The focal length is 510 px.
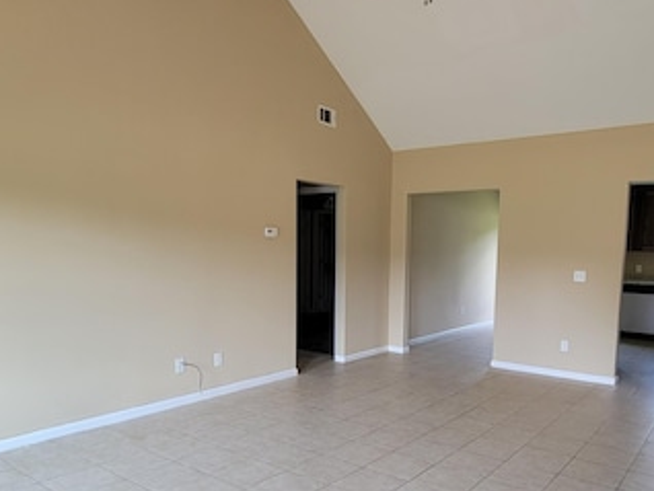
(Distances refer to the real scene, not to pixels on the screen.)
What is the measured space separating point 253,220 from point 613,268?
145 inches

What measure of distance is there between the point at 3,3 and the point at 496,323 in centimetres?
528

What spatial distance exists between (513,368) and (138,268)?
419cm

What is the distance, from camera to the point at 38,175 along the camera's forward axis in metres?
3.68

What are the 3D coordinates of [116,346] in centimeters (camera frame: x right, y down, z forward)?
(-162, 81, 406)

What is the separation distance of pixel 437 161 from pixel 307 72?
1.93 m

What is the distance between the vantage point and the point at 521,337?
5744 mm

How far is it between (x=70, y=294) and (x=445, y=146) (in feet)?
14.6

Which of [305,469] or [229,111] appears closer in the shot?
[305,469]

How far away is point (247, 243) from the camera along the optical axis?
16.5 ft

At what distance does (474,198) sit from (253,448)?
6.13 m

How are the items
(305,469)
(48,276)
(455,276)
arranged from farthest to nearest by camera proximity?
(455,276) → (48,276) → (305,469)

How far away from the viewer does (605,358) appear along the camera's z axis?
203 inches

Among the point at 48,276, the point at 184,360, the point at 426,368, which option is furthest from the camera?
the point at 426,368

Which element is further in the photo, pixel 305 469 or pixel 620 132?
pixel 620 132

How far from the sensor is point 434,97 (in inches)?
224

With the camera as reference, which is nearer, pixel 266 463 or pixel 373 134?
pixel 266 463

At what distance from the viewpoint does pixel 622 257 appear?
5090 mm

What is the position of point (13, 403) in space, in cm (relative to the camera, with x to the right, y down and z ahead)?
(-211, 110, 355)

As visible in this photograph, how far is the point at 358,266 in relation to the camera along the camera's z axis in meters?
6.33

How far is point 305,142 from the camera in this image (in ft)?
18.4

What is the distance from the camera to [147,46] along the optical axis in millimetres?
4282

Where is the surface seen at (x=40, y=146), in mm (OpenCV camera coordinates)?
(-1911, -635, 3696)
